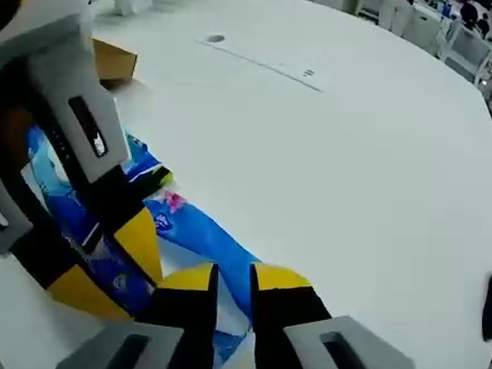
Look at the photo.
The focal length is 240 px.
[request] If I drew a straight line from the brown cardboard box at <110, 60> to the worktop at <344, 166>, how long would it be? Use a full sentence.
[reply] The 3D distance between the brown cardboard box at <110, 60> and the worktop at <344, 166> comes to 33.7 cm.
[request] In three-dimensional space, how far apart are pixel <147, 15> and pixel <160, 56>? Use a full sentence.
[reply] Measured point to point, pixel <147, 15> and pixel <160, 56> are 36.5 cm apart.
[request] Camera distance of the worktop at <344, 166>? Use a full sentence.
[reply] The worktop at <344, 166> appears at a camera distance of 25.1 cm.
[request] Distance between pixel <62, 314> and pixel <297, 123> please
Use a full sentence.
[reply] The 3D distance between pixel <62, 314> and pixel <297, 123> comes to 33.7 cm.
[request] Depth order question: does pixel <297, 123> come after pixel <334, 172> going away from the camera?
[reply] yes
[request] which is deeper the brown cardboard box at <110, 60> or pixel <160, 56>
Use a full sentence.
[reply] In terms of distance to the camera, between the brown cardboard box at <110, 60> and pixel <160, 56> the larger belongs to pixel <160, 56>.
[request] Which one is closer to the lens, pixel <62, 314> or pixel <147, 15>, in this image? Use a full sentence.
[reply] Between pixel <62, 314> and pixel <147, 15>, the one more in the foreground is pixel <62, 314>.
